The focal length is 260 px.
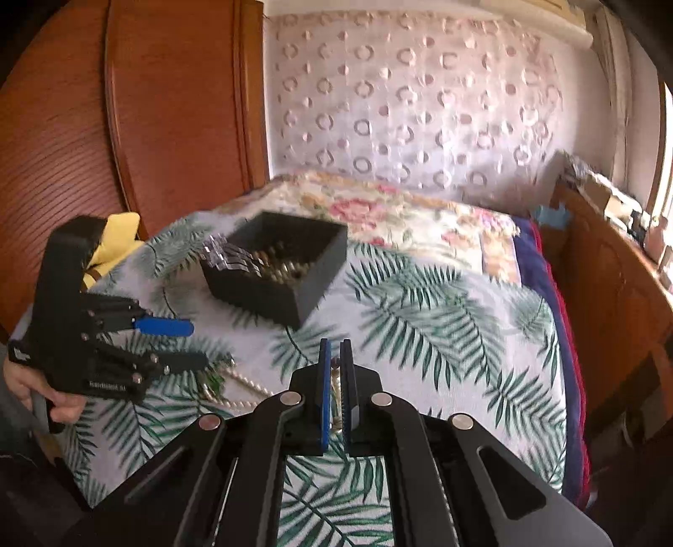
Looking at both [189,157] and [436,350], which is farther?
[189,157]

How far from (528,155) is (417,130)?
88.0 centimetres

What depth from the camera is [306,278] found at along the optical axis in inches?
9.33

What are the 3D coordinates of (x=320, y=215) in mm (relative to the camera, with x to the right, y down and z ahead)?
(-61, -286, 1058)

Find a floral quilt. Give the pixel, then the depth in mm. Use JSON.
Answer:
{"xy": [400, 215], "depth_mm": 1095}

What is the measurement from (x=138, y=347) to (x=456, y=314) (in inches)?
14.46

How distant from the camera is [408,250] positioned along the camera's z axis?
869mm

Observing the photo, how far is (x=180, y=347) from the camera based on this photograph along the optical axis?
23.5cm

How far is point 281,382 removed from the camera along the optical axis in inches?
8.34

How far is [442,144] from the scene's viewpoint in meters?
1.609

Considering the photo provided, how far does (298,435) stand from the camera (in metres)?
0.068

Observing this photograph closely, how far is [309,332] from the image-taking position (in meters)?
0.255

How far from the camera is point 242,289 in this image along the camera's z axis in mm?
250

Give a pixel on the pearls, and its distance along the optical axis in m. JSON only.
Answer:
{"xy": [248, 385], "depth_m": 0.208}

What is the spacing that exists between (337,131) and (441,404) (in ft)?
6.952

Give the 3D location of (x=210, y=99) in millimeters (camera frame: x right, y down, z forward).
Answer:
(-575, -845, 866)

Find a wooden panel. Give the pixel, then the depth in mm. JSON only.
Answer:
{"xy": [168, 105], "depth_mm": 691}

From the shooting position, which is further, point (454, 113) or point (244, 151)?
point (454, 113)

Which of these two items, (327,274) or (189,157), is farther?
(189,157)

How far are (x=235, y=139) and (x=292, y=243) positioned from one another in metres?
1.151
